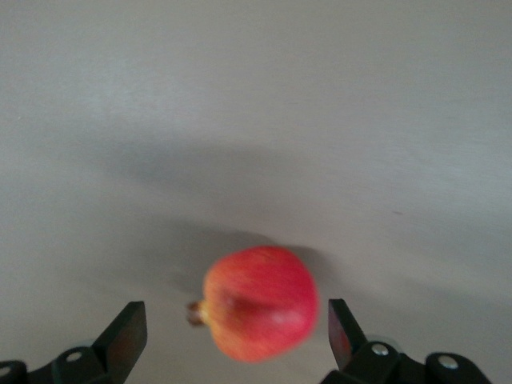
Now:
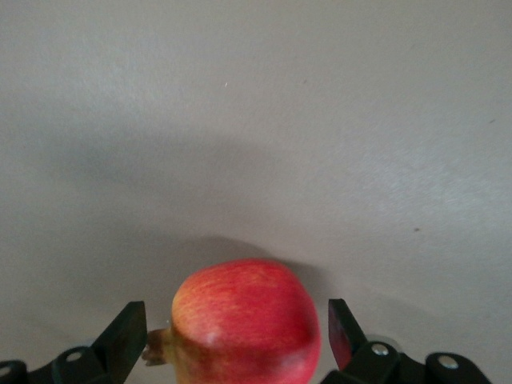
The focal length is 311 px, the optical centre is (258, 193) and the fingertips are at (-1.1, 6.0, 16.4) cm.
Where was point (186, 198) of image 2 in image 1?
[208, 196]
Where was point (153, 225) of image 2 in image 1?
[182, 219]
